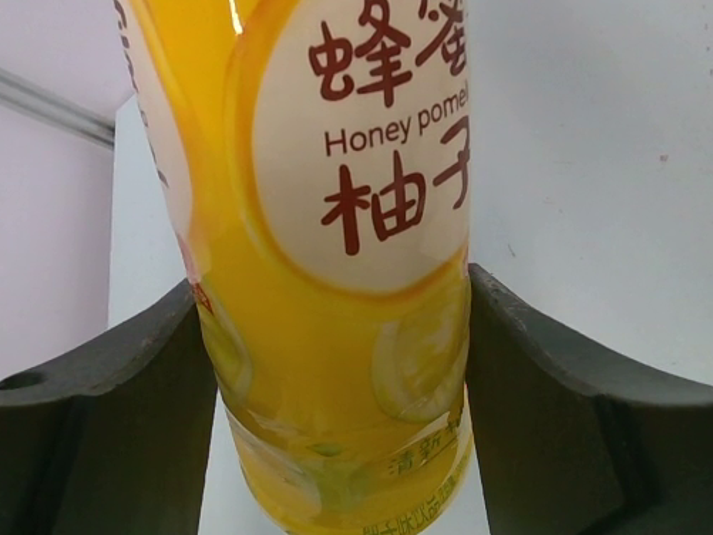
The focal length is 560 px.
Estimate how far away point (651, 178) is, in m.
0.324
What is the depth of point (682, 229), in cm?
30.6
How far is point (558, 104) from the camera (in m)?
0.377
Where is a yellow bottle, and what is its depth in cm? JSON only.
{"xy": [289, 7], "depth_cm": 7.3}
